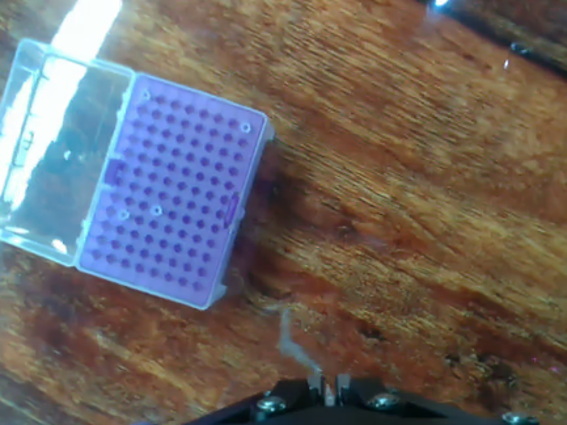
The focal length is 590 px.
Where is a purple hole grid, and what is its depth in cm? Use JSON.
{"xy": [168, 210], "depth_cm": 35.2}
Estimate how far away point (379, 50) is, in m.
0.39
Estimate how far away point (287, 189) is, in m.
0.40
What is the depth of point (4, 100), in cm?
38.9
